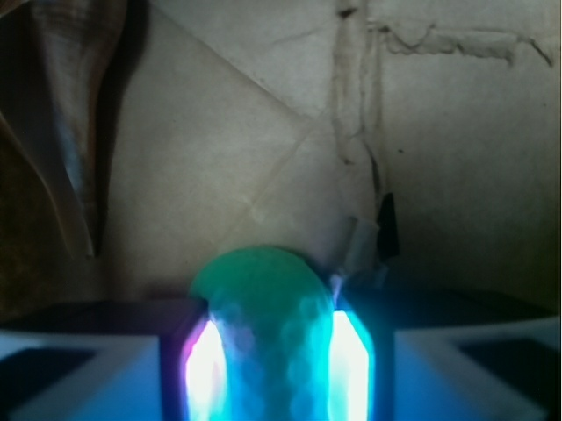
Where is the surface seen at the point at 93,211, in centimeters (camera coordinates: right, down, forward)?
(-4.7, -0.1, 7.7)

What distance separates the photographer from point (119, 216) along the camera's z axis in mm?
79

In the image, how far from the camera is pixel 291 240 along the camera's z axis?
66 mm

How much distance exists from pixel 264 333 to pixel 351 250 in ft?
0.084

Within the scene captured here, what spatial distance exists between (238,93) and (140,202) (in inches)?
1.51

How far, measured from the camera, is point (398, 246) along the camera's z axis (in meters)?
0.061

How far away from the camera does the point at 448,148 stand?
2.18 inches

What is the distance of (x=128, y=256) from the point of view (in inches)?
3.20

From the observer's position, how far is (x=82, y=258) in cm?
8.5

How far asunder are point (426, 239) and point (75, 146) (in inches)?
3.21

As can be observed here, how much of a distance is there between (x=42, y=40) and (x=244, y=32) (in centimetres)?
4.0

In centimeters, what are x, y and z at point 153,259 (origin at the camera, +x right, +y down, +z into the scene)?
(-3.1, 1.2, 7.9)

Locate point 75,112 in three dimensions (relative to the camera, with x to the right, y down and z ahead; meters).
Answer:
(-0.043, -0.023, 0.062)

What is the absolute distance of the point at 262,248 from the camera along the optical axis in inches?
2.66

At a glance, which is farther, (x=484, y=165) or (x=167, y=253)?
(x=167, y=253)

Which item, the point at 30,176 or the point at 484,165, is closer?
the point at 484,165

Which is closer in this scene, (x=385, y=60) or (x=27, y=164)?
(x=385, y=60)

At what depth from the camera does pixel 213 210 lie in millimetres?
70

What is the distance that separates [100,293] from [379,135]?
3.52 inches

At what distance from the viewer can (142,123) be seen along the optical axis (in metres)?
0.071
